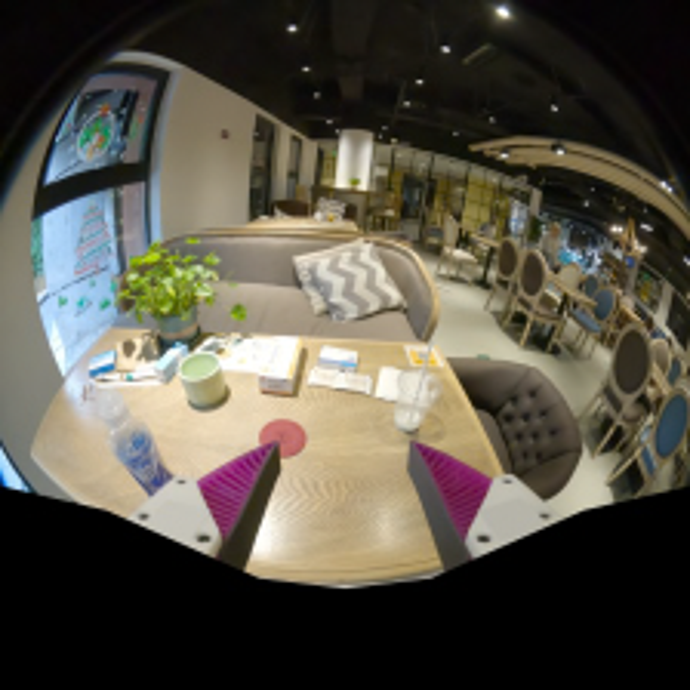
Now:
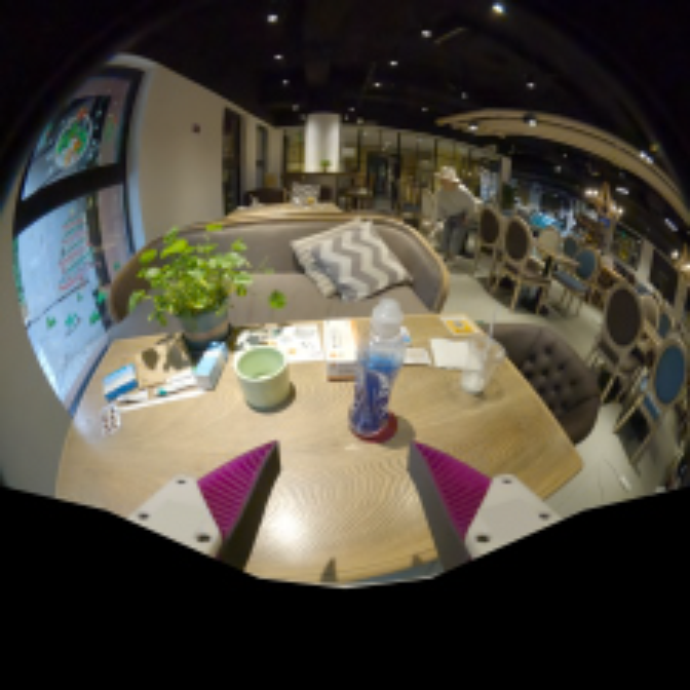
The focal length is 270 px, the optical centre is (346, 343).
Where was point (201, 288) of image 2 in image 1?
[169, 294]
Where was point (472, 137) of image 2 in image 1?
[504, 165]
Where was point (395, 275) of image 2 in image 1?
[388, 300]
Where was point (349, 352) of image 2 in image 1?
[281, 369]
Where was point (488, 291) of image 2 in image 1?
[500, 325]
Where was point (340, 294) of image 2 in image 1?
[330, 313]
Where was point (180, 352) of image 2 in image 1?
[152, 347]
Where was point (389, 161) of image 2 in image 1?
[425, 185]
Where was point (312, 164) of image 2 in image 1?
[342, 181]
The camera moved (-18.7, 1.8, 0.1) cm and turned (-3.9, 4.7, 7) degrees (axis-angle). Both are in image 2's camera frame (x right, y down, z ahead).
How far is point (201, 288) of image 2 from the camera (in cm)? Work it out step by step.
In image 1: (169, 294)
Lens distortion: too large to triangulate
Depth by eye ~ 50.8 cm
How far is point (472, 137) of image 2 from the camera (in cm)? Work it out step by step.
In image 1: (504, 165)
Lens distortion: too large to triangulate
Depth by eye ~ 423.1 cm
